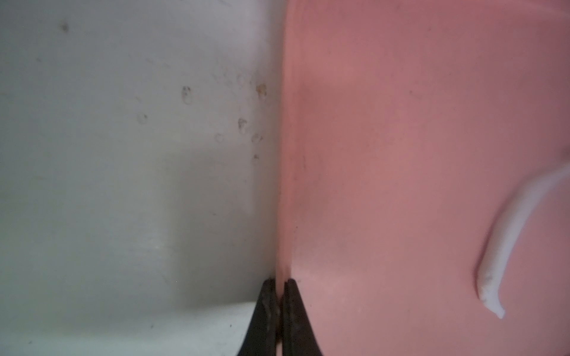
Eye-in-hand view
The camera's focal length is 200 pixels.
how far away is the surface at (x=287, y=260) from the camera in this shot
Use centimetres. Roughly 9.0 centimetres
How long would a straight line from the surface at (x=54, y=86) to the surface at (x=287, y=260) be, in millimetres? Roughly 99 millimetres
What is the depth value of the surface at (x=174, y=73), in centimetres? Roughly 6.6 centimetres
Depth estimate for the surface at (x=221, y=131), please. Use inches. Roughly 2.9 inches
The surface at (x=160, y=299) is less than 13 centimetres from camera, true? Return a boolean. True
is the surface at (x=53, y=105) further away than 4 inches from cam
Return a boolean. False
